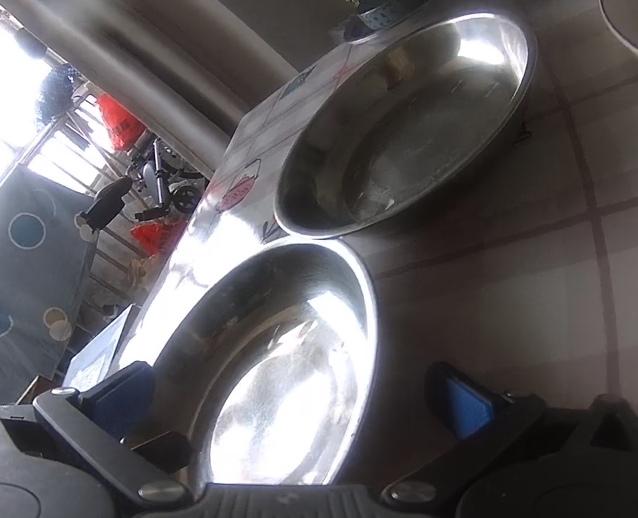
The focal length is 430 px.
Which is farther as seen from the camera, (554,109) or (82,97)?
(82,97)

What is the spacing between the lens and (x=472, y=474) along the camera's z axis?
6.0 centimetres

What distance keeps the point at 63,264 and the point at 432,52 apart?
2379 mm

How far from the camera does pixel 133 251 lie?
7.751ft

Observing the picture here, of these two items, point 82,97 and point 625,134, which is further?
point 82,97

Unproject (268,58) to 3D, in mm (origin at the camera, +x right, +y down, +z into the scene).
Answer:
(-207, -869, 1693)

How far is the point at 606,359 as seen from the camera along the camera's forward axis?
4.44 inches

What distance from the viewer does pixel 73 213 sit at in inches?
86.55

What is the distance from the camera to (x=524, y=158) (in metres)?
0.19

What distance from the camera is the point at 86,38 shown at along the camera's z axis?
4.332 ft

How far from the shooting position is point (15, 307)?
6.030 ft

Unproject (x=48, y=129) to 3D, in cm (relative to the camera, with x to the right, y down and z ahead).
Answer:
(-164.8, -81.6, 216.1)

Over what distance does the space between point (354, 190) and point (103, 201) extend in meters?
1.99

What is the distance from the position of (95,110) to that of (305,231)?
2.86m

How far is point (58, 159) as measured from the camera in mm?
2253

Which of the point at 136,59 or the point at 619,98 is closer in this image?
the point at 619,98

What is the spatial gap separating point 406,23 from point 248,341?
25.7 cm

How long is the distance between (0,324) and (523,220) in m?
2.39

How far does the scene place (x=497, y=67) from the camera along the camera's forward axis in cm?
22.4

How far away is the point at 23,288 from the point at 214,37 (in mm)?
1622

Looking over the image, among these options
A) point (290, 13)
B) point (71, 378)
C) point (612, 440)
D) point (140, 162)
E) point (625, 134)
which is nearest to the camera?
point (612, 440)

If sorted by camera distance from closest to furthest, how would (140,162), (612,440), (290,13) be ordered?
(612,440) < (290,13) < (140,162)

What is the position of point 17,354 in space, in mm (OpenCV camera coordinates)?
(-1572, 498, 1794)
